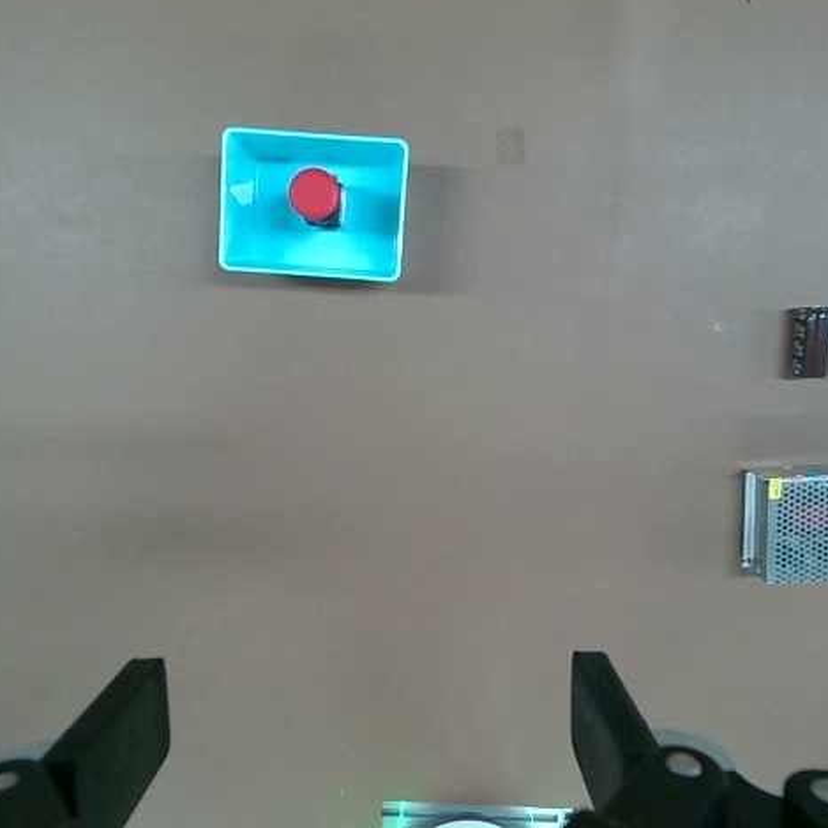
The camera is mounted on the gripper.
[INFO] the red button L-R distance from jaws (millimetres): left by 69
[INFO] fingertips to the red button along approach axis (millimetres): 382
